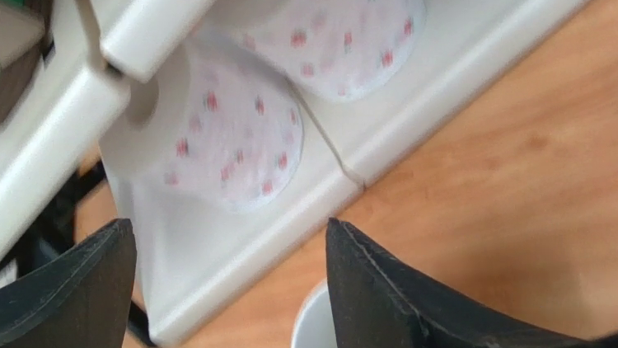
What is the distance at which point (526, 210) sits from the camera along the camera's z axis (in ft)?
1.086

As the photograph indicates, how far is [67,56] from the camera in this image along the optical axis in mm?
236

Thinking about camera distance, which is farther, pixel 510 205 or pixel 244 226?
pixel 244 226

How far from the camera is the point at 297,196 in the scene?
394 millimetres

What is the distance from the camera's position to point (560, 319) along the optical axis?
12.13 inches

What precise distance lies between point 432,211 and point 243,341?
0.596 feet

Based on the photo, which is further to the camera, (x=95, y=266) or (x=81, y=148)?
(x=81, y=148)

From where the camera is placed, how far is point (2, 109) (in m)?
0.260

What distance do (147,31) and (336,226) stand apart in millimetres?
125

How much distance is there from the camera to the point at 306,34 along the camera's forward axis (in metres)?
0.316

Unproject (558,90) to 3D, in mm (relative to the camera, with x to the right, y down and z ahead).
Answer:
(145, -50, 337)

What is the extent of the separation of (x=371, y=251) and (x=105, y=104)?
0.157 m

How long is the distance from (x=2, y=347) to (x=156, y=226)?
43.1 centimetres

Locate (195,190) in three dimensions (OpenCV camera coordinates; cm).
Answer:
(-8.2, 1.2, 37.4)

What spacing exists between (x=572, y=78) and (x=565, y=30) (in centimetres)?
3.1

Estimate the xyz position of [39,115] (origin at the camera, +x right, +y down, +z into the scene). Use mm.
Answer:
(-130, -28, 239)

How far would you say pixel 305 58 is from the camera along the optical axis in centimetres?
33.8

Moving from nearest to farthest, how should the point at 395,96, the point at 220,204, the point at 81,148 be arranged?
the point at 81,148 → the point at 395,96 → the point at 220,204

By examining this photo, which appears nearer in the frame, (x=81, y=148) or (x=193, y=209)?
(x=81, y=148)

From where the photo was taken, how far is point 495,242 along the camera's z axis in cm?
33.6

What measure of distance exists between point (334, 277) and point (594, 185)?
0.234 metres

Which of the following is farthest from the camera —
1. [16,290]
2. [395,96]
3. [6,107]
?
[395,96]

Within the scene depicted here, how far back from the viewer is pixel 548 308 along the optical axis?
312mm
